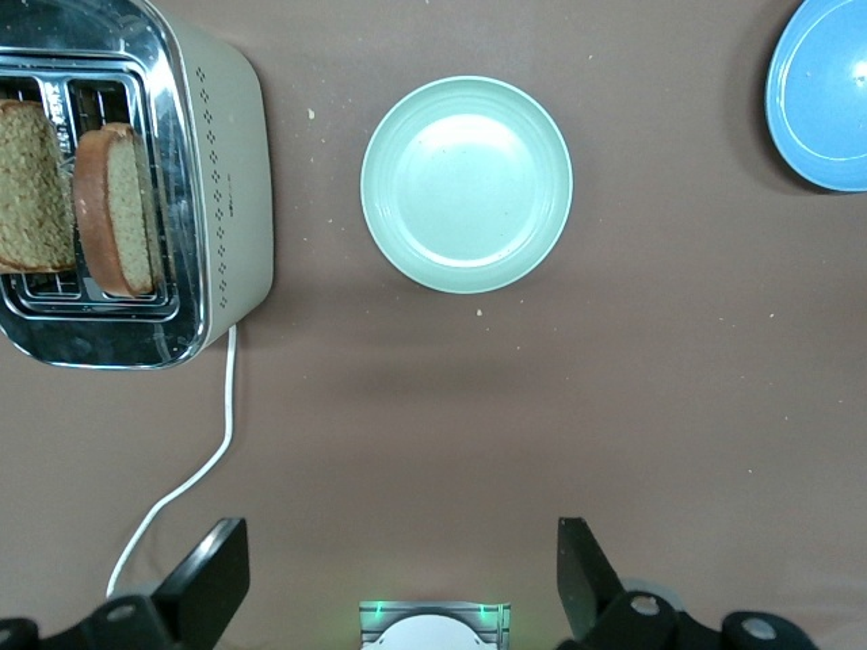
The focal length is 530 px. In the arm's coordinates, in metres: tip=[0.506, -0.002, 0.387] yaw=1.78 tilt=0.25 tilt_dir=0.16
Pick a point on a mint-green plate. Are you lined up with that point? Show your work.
Mint-green plate: pixel (468, 168)
Where the gripper would land: (431, 265)
Error right in the picture ≈ 0.037 m
Error up in the picture ≈ 0.091 m
Picture right, in the arm's axes = (cos(yaw), sin(yaw)) = (cos(1.78), sin(1.78)) = (-0.208, 0.978)
Picture up, in the arm's axes = (-sin(yaw), cos(yaw)) = (-0.978, -0.208)
Move = error right · picture right + error up · picture up = 0.037 · (-0.208, 0.978) + 0.091 · (-0.978, -0.208) = (-0.097, 0.017) m
Goal = tip + move = (0.506, -0.002) + (-0.097, 0.017) = (0.409, 0.015) m
Distance to move = √((-0.097)² + 0.017²) = 0.098 m
Lined up (within 0.02 m)? 0.098 ≥ 0.02, so no
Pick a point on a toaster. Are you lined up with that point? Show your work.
Toaster: pixel (100, 61)
Where the gripper would land: (431, 265)
Error right in the picture ≈ -0.193 m
Error up in the picture ≈ 0.166 m
Picture right, in the arm's axes = (cos(yaw), sin(yaw)) = (cos(1.78), sin(1.78)) = (-0.208, 0.978)
Picture up, in the arm's axes = (-sin(yaw), cos(yaw)) = (-0.978, -0.208)
Move = error right · picture right + error up · picture up = -0.193 · (-0.208, 0.978) + 0.166 · (-0.978, -0.208) = (-0.122, -0.223) m
Goal = tip + move = (0.506, -0.002) + (-0.122, -0.223) = (0.384, -0.225) m
Distance to move = √((-0.122)² + (-0.223)²) = 0.254 m
Lined up (within 0.02 m)? 0.254 ≥ 0.02, so no
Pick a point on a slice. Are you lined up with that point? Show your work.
Slice: pixel (34, 190)
Where the gripper would land: (431, 265)
Error right in the picture ≈ -0.251 m
Error up in the picture ≈ 0.091 m
Picture right, in the arm's axes = (cos(yaw), sin(yaw)) = (cos(1.78), sin(1.78)) = (-0.208, 0.978)
Picture up, in the arm's axes = (-sin(yaw), cos(yaw)) = (-0.978, -0.208)
Move = error right · picture right + error up · picture up = -0.251 · (-0.208, 0.978) + 0.091 · (-0.978, -0.208) = (-0.037, -0.264) m
Goal = tip + move = (0.506, -0.002) + (-0.037, -0.264) = (0.469, -0.266) m
Distance to move = √((-0.037)² + (-0.264)²) = 0.267 m
Lined up (within 0.02 m)? 0.267 ≥ 0.02, so no
